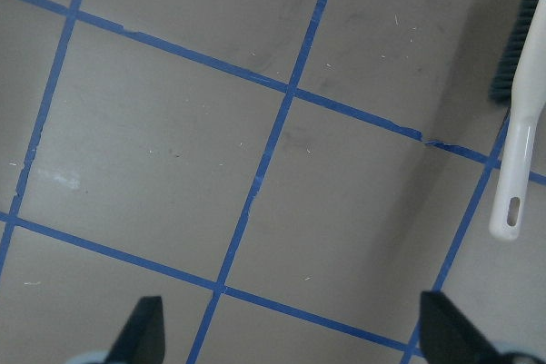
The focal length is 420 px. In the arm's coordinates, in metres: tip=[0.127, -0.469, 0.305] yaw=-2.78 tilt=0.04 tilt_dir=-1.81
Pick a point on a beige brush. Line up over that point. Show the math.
Beige brush: pixel (519, 114)
Spot straight below the gripper: (263, 185)
Offset right in the picture ~ 0.244 m
Offset up in the picture ~ 0.072 m
Picture right, in the arm's axes = (cos(yaw), sin(yaw)) = (cos(-2.78), sin(-2.78)) = (-0.935, -0.354)
Picture up, in the arm's axes = (-sin(yaw), cos(yaw)) = (0.354, -0.935)
Move = offset right * picture right + offset up * picture up = 0.244 * (-0.935, -0.354) + 0.072 * (0.354, -0.935) = (-0.203, -0.154) m
Goal = tip + move = (0.127, -0.469) + (-0.203, -0.154) = (-0.076, -0.623) m
Distance to move = sqrt((-0.203)**2 + (-0.154)**2) = 0.255 m
Lined up already (within 0.02 m)? 0.255 >= 0.02, so no
